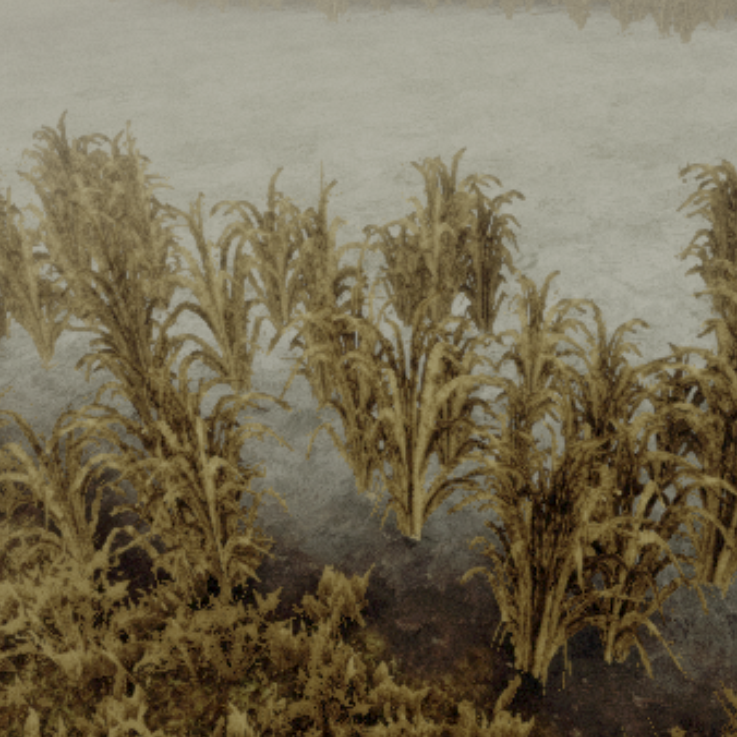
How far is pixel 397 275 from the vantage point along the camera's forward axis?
23.0 feet

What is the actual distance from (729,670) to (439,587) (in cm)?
176

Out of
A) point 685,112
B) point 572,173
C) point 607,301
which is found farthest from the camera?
point 685,112

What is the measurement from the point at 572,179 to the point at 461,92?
472 centimetres

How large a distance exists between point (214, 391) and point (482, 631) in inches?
132

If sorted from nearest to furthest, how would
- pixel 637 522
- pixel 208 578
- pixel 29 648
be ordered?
pixel 637 522 → pixel 29 648 → pixel 208 578

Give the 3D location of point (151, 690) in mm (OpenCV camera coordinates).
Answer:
(-1298, 1874, 4554)

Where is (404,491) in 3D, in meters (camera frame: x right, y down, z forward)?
(0.25, 0.82, 5.06)

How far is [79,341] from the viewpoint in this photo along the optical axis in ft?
25.0

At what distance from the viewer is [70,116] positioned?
45.8 ft

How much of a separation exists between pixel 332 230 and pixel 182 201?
5.10 meters

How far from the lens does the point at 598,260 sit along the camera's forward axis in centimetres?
821

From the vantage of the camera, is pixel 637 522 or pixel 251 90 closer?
pixel 637 522

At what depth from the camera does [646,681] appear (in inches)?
174

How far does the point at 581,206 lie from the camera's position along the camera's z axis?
9338 millimetres

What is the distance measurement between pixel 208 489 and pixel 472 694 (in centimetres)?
194

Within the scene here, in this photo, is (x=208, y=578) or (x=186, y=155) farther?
(x=186, y=155)

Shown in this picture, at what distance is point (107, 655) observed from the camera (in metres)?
4.39

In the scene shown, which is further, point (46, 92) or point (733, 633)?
point (46, 92)

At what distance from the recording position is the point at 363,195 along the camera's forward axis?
1010 centimetres

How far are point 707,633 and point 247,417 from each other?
3.87 m

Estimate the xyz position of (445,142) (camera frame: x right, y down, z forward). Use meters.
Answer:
(1.33, -3.91, 11.50)

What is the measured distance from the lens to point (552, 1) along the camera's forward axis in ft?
61.9
